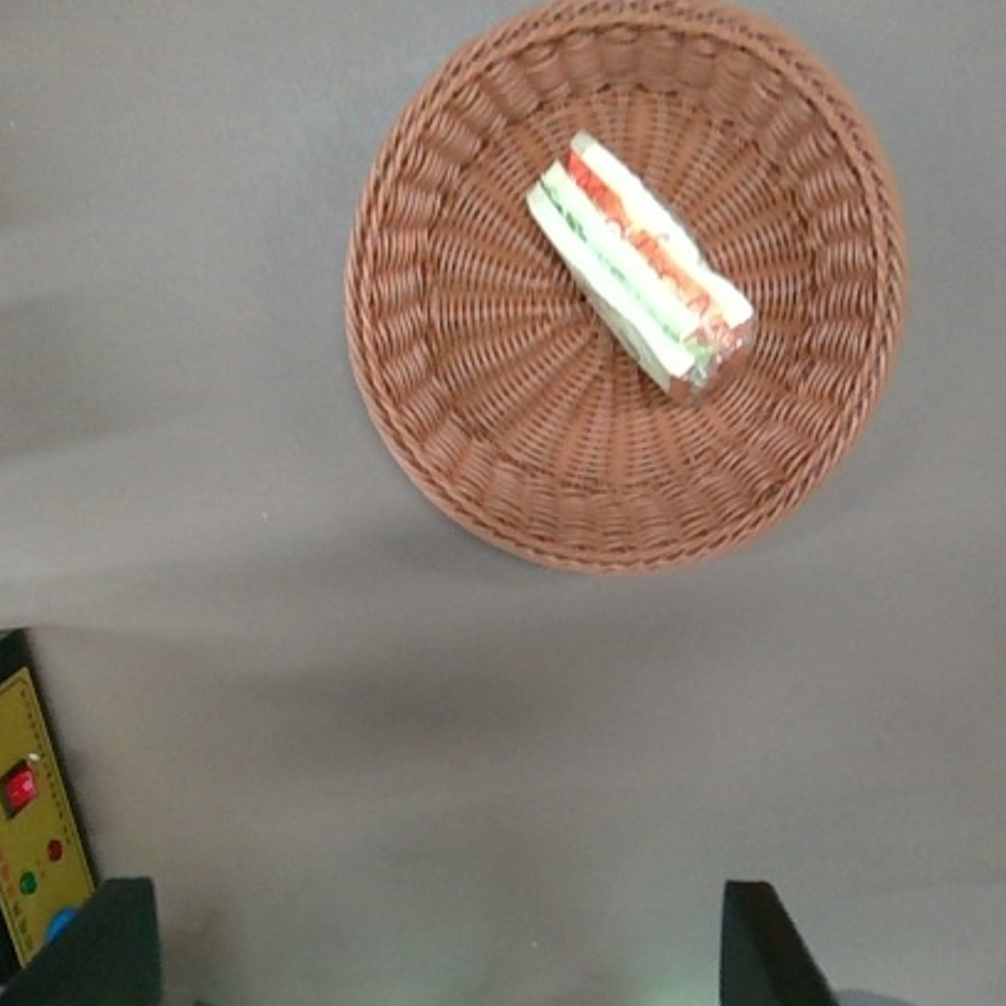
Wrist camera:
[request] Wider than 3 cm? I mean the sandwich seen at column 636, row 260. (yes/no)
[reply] Yes
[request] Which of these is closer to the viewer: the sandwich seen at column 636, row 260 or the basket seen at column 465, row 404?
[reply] The sandwich
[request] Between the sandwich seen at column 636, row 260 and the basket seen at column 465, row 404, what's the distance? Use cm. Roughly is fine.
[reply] 14 cm
